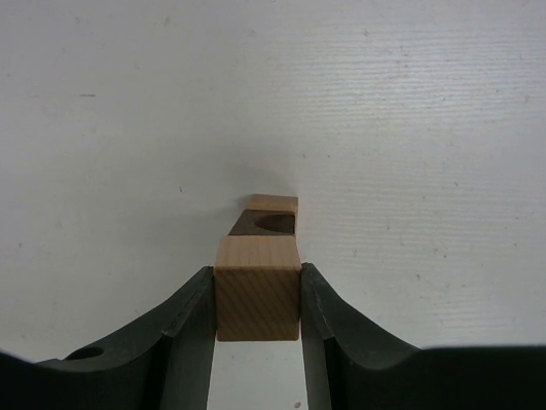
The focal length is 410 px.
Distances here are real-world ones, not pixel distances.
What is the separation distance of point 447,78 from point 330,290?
18.6 centimetres

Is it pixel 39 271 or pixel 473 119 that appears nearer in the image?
pixel 473 119

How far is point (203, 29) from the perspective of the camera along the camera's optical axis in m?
0.245

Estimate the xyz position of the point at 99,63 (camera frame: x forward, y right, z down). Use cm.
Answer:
(25.2, -10.7, -8.7)

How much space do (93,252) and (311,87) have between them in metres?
0.180

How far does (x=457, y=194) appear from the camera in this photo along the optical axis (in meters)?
0.255

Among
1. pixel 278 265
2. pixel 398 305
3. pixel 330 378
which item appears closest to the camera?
pixel 330 378

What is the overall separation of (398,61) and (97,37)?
0.182 m

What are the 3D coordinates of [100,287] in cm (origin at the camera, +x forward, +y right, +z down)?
(27.8, -12.0, 5.7)

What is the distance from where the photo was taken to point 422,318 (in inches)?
10.65

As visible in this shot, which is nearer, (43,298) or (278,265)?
(278,265)

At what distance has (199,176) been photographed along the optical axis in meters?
0.261

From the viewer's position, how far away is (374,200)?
25.8cm

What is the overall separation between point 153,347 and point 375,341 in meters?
0.042

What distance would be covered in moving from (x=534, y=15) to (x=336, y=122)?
126mm

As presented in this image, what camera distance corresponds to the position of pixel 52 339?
0.943 feet

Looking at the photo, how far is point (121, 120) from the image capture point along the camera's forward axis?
257mm

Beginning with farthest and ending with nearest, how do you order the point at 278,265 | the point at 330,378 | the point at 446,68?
the point at 446,68
the point at 278,265
the point at 330,378

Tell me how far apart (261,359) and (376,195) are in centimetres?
13.8

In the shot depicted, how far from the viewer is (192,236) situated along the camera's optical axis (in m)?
0.269

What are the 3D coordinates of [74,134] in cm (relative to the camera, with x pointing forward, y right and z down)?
(26.0, -12.7, -4.5)

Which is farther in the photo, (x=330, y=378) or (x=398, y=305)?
(x=398, y=305)

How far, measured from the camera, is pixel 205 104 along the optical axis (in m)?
0.253
